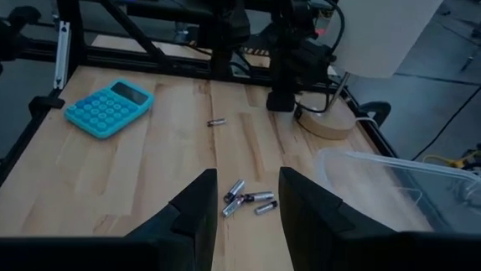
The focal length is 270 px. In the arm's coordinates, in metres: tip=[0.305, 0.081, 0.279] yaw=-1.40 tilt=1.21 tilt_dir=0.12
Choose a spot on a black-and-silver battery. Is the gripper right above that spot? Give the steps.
Black-and-silver battery: at (239, 185)
Spot straight below the gripper: below the image
Offset right in the image ~ 0.067 m
Offset up in the image ~ 0.221 m
Image right, in the arm's axes = (cos(yaw), sin(yaw)) = (cos(-1.40), sin(-1.40)) = (0.170, -0.985)
Image up, in the arm's axes = (-sin(yaw), cos(yaw)) = (0.985, 0.170)
Move = offset right * image right + offset up * image up = 0.067 * (0.170, -0.985) + 0.221 * (0.985, 0.170) = (0.229, -0.028) m
New position = tip + move = (0.305, 0.081) + (0.229, -0.028) = (0.534, 0.053) m
Distance to move = sqrt(0.229**2 + (-0.028)**2) = 0.231 m
Lined up (within 0.02 m)? 0.231 >= 0.02, so no
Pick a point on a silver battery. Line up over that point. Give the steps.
Silver battery: at (235, 205)
Spot straight below the gripper: below the image
Offset right in the image ~ 0.058 m
Offset up in the image ~ 0.183 m
Image right, in the arm's axes = (cos(yaw), sin(yaw)) = (cos(-1.40), sin(-1.40)) = (0.170, -0.985)
Image up, in the arm's axes = (-sin(yaw), cos(yaw)) = (0.985, 0.170)
Move = offset right * image right + offset up * image up = 0.058 * (0.170, -0.985) + 0.183 * (0.985, 0.170) = (0.190, -0.026) m
New position = tip + move = (0.305, 0.081) + (0.190, -0.026) = (0.495, 0.055) m
Distance to move = sqrt(0.190**2 + (-0.026)**2) = 0.192 m
Lined up to begin with (within 0.02 m)? 0.192 >= 0.02, so no
